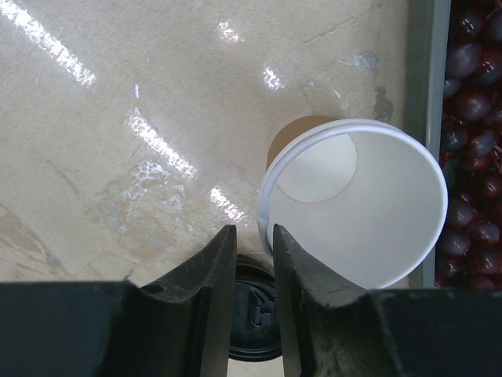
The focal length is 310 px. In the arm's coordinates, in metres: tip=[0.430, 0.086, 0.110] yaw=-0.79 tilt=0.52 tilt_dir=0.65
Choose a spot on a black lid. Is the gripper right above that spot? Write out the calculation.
Black lid: pixel (255, 338)
Spot straight below the gripper: (246, 171)
Offset right in the image ≈ 0.006 m
Offset up in the image ≈ -0.149 m
Image right, in the arm's axes = (cos(yaw), sin(yaw)) = (cos(-0.79), sin(-0.79)) = (0.704, -0.710)
Image up, in the arm's axes = (-sin(yaw), cos(yaw)) = (0.710, 0.704)
Move = offset right × image right + offset up × image up = 0.006 × (0.704, -0.710) + (-0.149) × (0.710, 0.704) = (-0.102, -0.109) m
Goal = tip + move = (0.430, 0.086) + (-0.102, -0.109) = (0.328, -0.023) m
Distance to move = √((-0.102)² + (-0.109)²) = 0.149 m
Lined up (within 0.02 m)? 0.149 ≥ 0.02, so no
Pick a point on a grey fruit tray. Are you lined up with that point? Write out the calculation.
Grey fruit tray: pixel (429, 15)
Spot straight below the gripper: (246, 171)
Offset right in the image ≈ 0.091 m
Offset up in the image ≈ 0.099 m
Image right, in the arm's axes = (cos(yaw), sin(yaw)) = (cos(-0.79), sin(-0.79)) = (0.704, -0.710)
Image up, in the arm's axes = (-sin(yaw), cos(yaw)) = (0.710, 0.704)
Move = offset right × image right + offset up × image up = 0.091 × (0.704, -0.710) + 0.099 × (0.710, 0.704) = (0.134, 0.005) m
Goal = tip + move = (0.430, 0.086) + (0.134, 0.005) = (0.564, 0.091) m
Distance to move = √(0.134² + 0.005²) = 0.134 m
Lined up (within 0.02 m)? 0.134 ≥ 0.02, so no
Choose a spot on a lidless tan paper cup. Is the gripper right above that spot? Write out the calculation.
Lidless tan paper cup: pixel (353, 186)
Spot straight below the gripper: (246, 171)
Offset right in the image ≈ 0.076 m
Offset up in the image ≈ -0.005 m
Image right, in the arm's axes = (cos(yaw), sin(yaw)) = (cos(-0.79), sin(-0.79)) = (0.704, -0.710)
Image up, in the arm's axes = (-sin(yaw), cos(yaw)) = (0.710, 0.704)
Move = offset right × image right + offset up × image up = 0.076 × (0.704, -0.710) + (-0.005) × (0.710, 0.704) = (0.050, -0.057) m
Goal = tip + move = (0.430, 0.086) + (0.050, -0.057) = (0.480, 0.029) m
Distance to move = √(0.050² + (-0.057)²) = 0.076 m
Lined up (within 0.02 m)? 0.076 ≥ 0.02, so no
